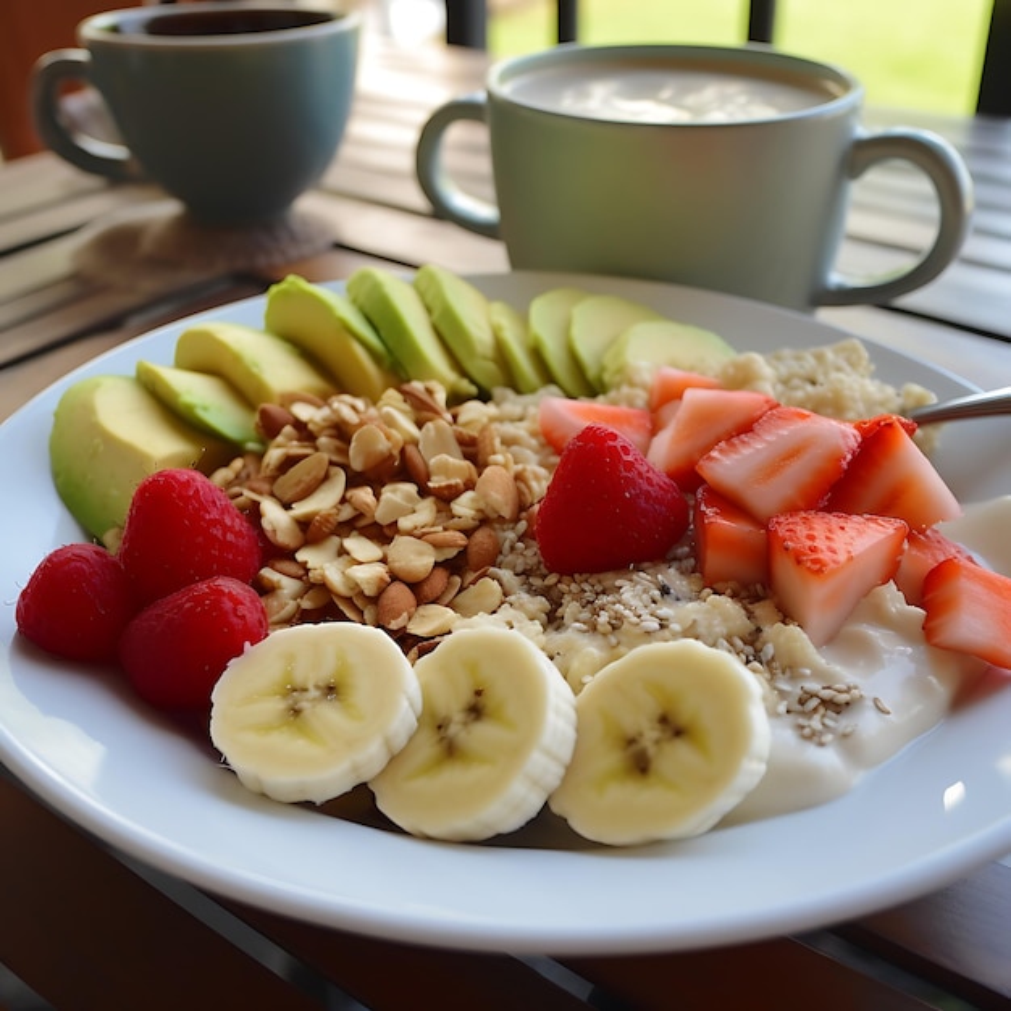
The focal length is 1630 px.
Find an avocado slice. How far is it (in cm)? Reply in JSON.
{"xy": [118, 448], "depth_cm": 31.5}
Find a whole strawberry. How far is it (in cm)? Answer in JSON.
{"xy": [608, 506], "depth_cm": 29.7}
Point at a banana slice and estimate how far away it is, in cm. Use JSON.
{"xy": [664, 745], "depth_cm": 25.7}
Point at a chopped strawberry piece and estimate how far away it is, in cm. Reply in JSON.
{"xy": [780, 461], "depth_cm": 30.5}
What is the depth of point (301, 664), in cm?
27.3
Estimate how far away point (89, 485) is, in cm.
31.2
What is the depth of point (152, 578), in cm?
28.8
